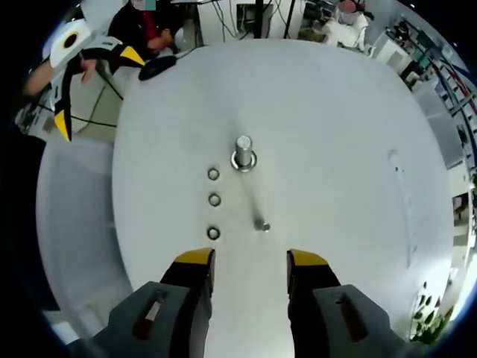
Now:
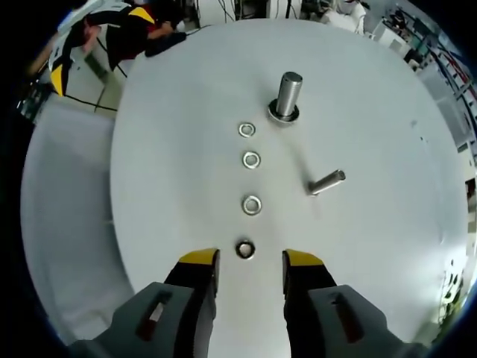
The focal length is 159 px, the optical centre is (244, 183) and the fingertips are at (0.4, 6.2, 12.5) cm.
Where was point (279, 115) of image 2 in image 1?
[239, 165]
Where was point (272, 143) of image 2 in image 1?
[232, 187]
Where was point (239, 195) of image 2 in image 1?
[205, 226]
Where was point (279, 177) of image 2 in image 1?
[235, 215]
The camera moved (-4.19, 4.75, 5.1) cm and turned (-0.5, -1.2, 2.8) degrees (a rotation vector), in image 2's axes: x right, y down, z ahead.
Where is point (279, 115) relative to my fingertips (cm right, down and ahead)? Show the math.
Same point in image 1: (239, 165)
Lens distortion: too large to triangulate
Depth ≈ 15.7 cm
Right of the camera ≈ 3.8 cm
Down from the camera ≈ -7.2 cm
From the fingertips = (right, down, depth) - fingertips = (3.8, -7.2, 15.7) - (0.4, 6.2, 12.5) = (3.4, -13.4, 3.2) cm
Between the fingers? no
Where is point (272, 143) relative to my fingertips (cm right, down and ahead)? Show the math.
Same point in image 1: (232, 187)
Lens distortion: small
Corrected for the turn = (232, 187) rotated by (0.5, 1.2, -2.8) degrees = (236, 186)
Shift in y = 186 - 143 = 43 px
Pixels from centre = 186 - 183 = 3 px
Depth = (focal length * move down - pixels from centre * move ahead) / shift = (159 * 4.75 - 3 * 5.1) / 43 = (755.25 - 15.3) / 43 = 739.95 / 43 = 17.2 cm
Right of the camera ≈ 3.2 cm
Down from the camera ≈ -4.4 cm
From the fingertips = (right, down, depth) - fingertips = (3.2, -4.4, 17.2) - (0.4, 6.2, 12.5) = (2.8, -10.6, 4.7) cm
Between the fingers? no
